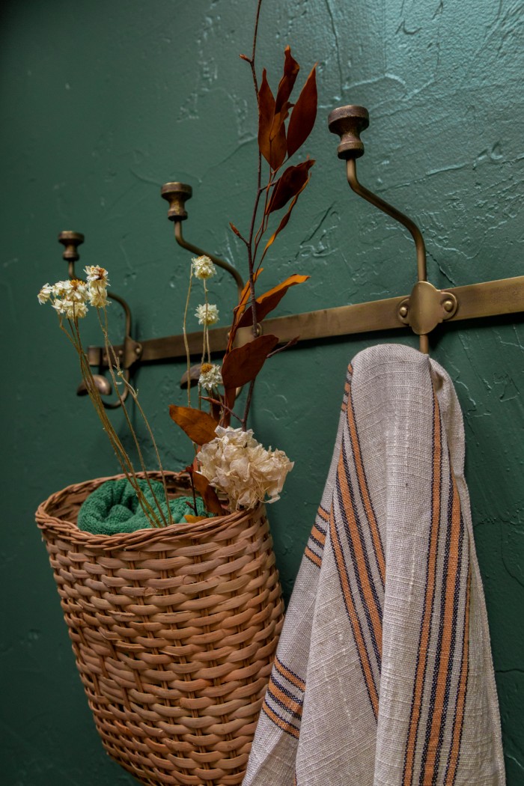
[INFO] the brown dried leaf @ [266, 117] real-world length (millimetres): 78
[INFO] larger camera distance the brown dried leaf @ [266, 117] or the folded green towel @ [127, 507]: folded green towel
[INFO] depth at the basket rim (millimetres): 744
